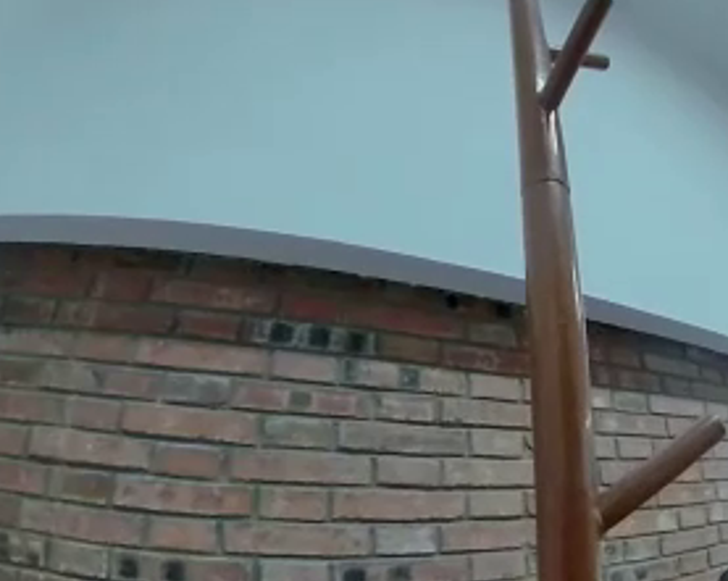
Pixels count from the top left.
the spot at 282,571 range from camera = 55.0 centimeters
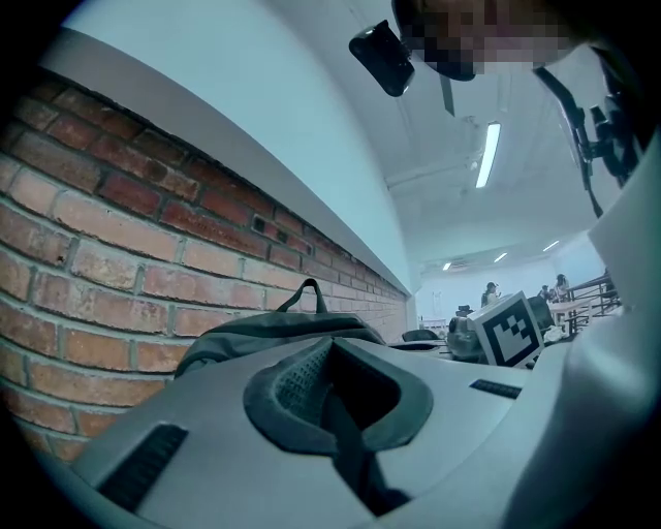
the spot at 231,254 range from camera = 28.3 centimeters
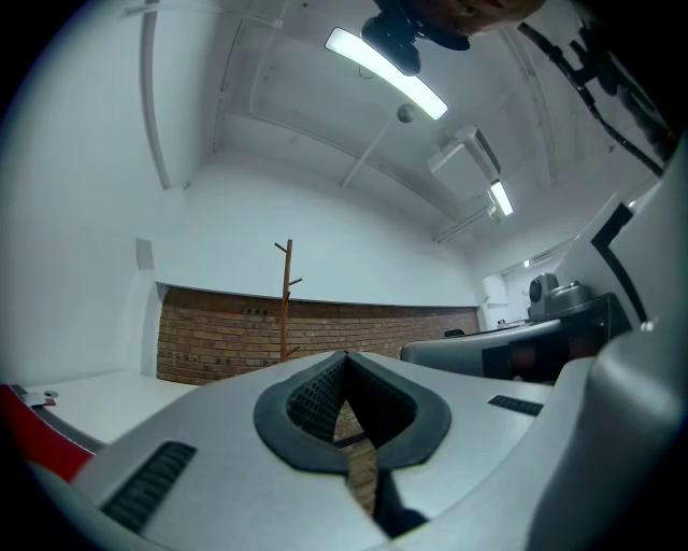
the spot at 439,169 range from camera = 156.4 centimeters
